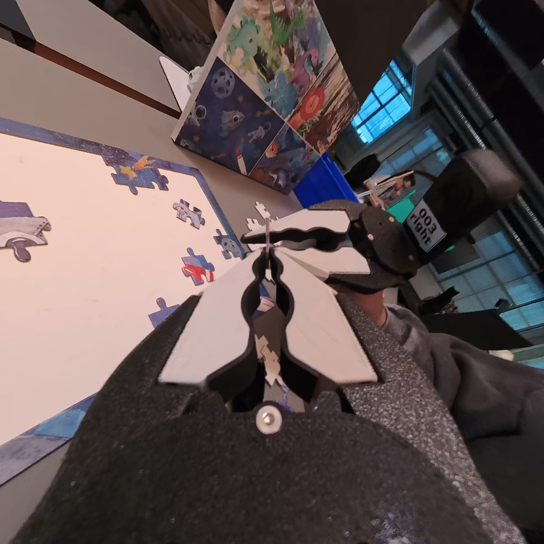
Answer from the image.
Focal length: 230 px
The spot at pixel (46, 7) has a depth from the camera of 24.7 centimeters.
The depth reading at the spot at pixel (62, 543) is 3.6 centimeters.
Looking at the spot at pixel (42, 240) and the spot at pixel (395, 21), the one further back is the spot at pixel (395, 21).
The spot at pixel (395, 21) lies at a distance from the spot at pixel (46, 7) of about 53.4 centimeters.
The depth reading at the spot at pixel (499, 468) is 26.4 centimeters.
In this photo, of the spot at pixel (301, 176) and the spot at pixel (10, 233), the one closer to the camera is the spot at pixel (10, 233).
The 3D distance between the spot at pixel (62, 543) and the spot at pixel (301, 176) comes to 55.8 centimeters.
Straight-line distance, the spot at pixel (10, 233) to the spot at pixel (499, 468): 50.4 centimeters.
